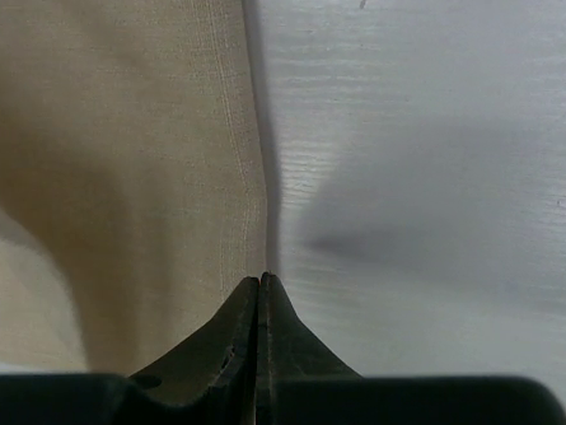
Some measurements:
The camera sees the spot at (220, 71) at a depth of 148 mm.
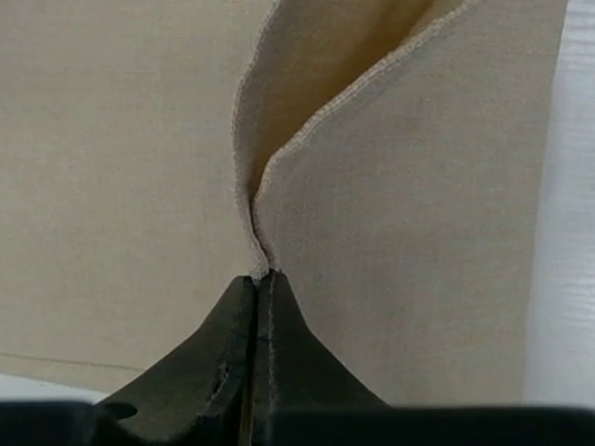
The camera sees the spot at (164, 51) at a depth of 254 mm.
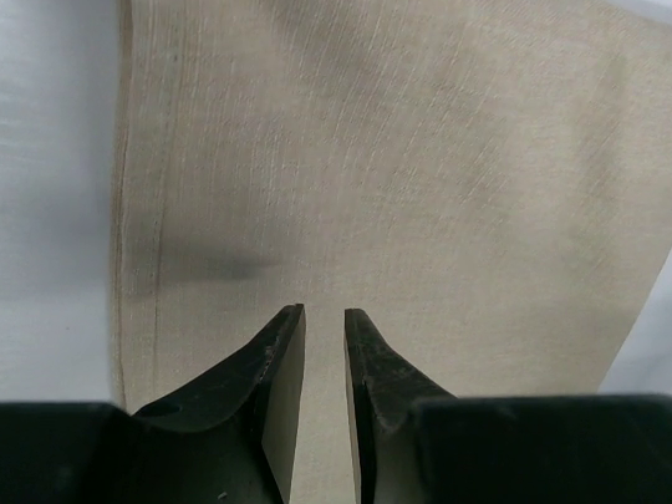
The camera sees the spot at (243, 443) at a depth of 61 mm.
